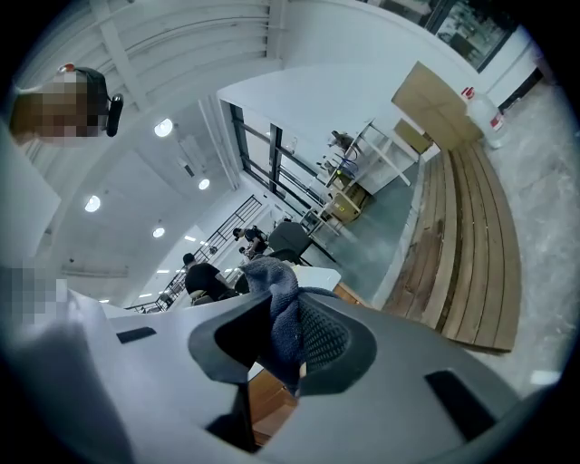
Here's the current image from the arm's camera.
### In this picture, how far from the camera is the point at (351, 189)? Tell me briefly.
About 2.20 m from the camera.

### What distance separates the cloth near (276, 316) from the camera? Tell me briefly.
0.09 m, roughly.

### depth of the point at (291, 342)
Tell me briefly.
Looks like 0.08 m.

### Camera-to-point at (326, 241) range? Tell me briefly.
The point at (326, 241) sits about 2.72 m away.

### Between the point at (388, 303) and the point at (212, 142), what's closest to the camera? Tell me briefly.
That's the point at (388, 303).

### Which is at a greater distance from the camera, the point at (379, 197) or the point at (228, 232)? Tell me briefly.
Farther: the point at (228, 232)

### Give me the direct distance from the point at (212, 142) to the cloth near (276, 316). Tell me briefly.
That's roughly 6.19 m.

